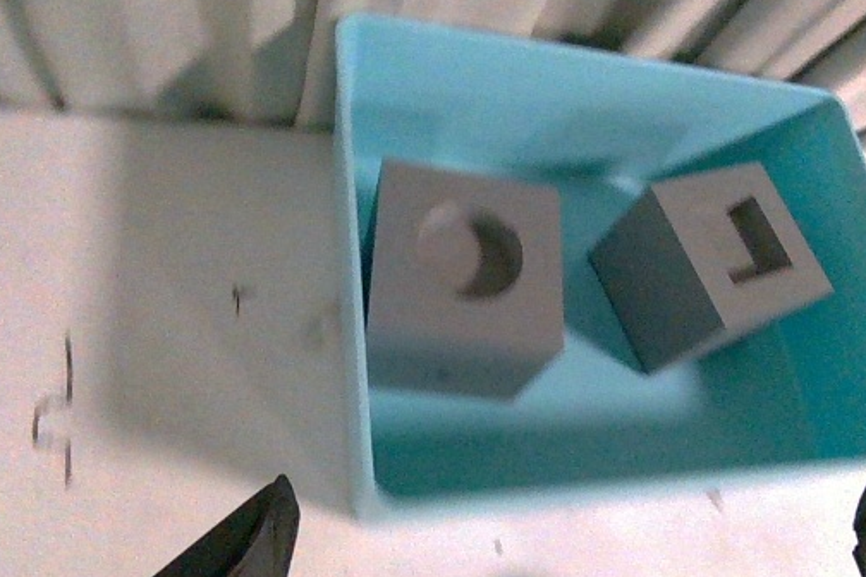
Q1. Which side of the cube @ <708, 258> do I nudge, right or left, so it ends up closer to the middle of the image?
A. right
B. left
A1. A.

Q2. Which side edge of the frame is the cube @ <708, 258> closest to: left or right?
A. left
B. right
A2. B.

